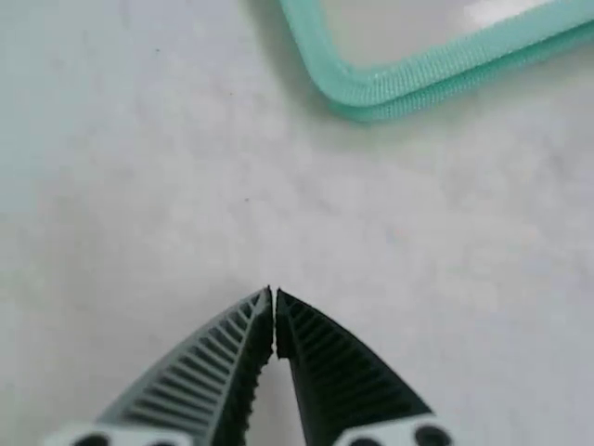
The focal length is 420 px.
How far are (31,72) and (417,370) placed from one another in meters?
0.213

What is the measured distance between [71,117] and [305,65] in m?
0.107

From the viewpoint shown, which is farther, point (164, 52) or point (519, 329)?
point (164, 52)

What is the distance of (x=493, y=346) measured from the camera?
145 millimetres

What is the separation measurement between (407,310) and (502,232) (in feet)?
0.145

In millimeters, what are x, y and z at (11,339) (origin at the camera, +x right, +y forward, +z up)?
(-120, 176, -48)

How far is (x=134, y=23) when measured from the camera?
19.1 cm

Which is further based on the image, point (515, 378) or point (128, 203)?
point (128, 203)

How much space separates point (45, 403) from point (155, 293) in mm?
63

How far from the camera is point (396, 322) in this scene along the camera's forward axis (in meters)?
0.151

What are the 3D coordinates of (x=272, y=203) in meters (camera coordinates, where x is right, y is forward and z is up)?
(-0.010, 0.167, 0.008)

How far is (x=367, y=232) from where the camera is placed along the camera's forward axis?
0.159 m

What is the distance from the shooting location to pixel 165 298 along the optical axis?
167 millimetres

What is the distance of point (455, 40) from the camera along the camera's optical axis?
15.9cm

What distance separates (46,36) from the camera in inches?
7.82

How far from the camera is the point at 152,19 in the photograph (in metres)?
0.190

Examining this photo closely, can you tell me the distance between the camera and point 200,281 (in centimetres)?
16.6

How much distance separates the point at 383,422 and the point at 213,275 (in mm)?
99

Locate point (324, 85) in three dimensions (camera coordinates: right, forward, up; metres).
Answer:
(0.010, 0.166, 0.055)

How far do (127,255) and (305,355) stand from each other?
0.330ft
